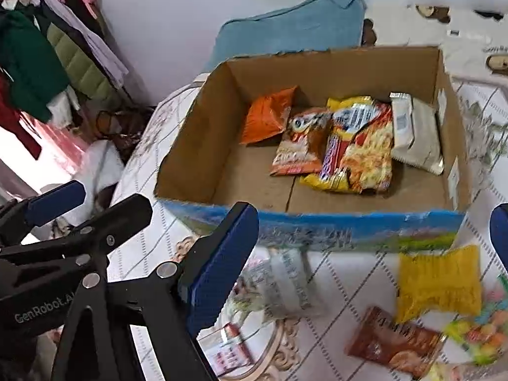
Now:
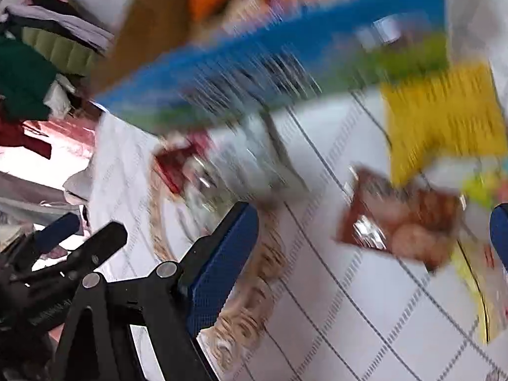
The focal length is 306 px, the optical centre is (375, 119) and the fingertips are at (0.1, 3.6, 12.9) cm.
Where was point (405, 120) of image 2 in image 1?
[415, 284]
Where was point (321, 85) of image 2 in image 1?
[357, 247]
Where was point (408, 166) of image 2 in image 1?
[411, 313]
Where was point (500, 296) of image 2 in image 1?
out of view
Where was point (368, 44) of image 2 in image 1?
[402, 234]
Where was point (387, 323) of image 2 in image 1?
out of view
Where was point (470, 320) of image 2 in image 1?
out of view
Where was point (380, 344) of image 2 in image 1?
out of view
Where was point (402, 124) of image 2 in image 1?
[412, 286]
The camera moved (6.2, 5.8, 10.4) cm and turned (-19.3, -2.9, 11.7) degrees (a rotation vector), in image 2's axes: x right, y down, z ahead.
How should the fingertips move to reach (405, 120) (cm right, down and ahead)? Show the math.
In image 1: (415, 284)
Lens distortion: too large to triangulate
Depth ~ 24.8 cm
Right of the camera = (x - centre x) * depth / focal length = (405 - 375) * 24.8 / 306 = 2.4 cm
Down from the camera = (y - centre y) * depth / focal length = (120 - 119) * 24.8 / 306 = 0.1 cm
From the fingertips = (right, down, depth) - fingertips = (2.4, 0.1, 24.8) - (0.1, 3.6, 12.9) = (2.3, -3.5, 11.9) cm
Would the fingertips close on that exact spot? no
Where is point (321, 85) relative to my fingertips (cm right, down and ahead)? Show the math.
In image 1: (357, 247)
Lens distortion: small
Corrected for the turn = (357, 247) rotated by (19.3, 2.9, -11.7) degrees = (388, 137)
Disparity in x = 388 - 321 = 67 px
Pixels from centre = 388 - 375 = 13 px
Depth = (focal length * move right - pixels from centre * move ahead) / disparity = (306 * 6.2 - 13 * 10.4) / 67 = (1897.2 - 135.2) / 67 = 1762 / 67 = 26.3 cm
Right of the camera = (x - centre x) * depth / focal length = (321 - 375) * 26.3 / 306 = -4.6 cm
Down from the camera = (y - centre y) * depth / focal length = (85 - 119) * 26.3 / 306 = -2.9 cm
From the fingertips = (right, down, depth) - fingertips = (-4.6, -2.9, 26.3) - (0.1, 3.6, 12.9) = (-4.7, -6.5, 13.4) cm
Would the fingertips close on that exact spot? no
